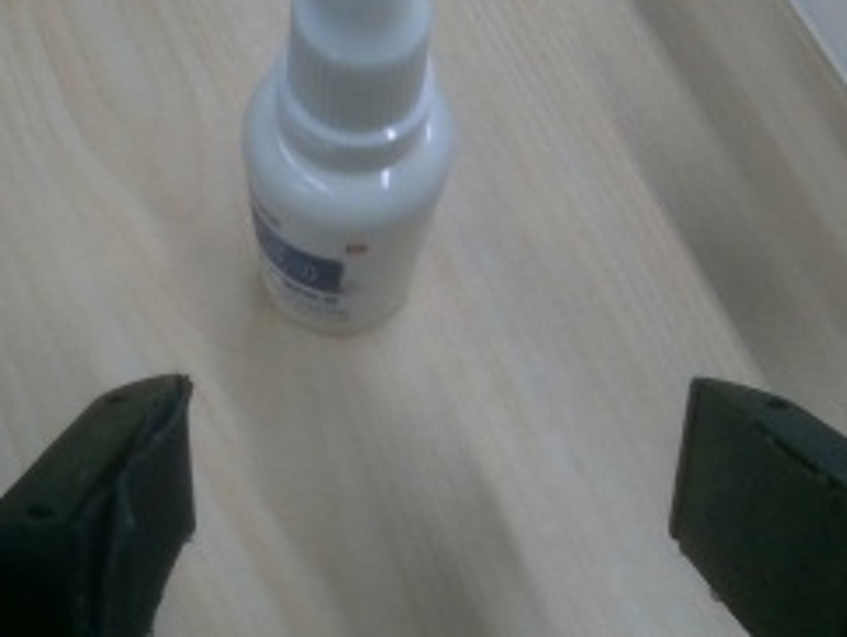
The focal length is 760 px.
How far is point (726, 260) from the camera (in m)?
0.164
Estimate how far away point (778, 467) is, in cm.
8.0
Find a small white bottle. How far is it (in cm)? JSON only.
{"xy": [351, 141], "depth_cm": 9.9}
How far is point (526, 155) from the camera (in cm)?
16.7
